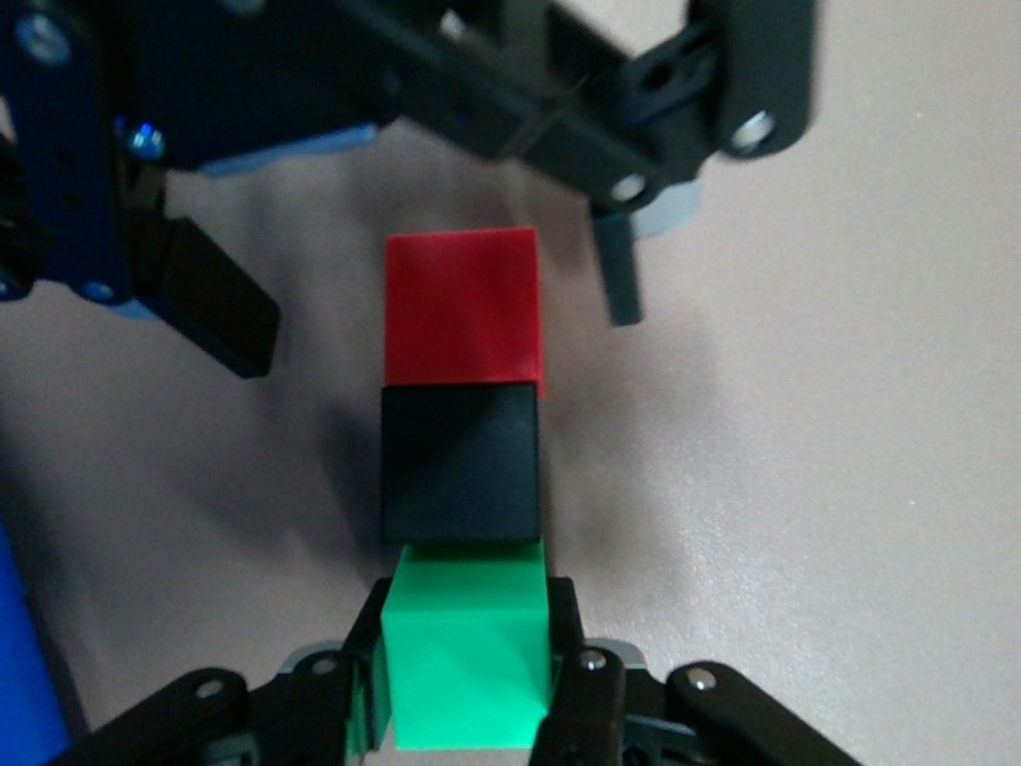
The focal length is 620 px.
the green cube at [469, 667] range from camera - 4.8 in
the red cube at [463, 307] range from camera - 5.3 in
the red cube at [463, 307] real width - 1.3 in
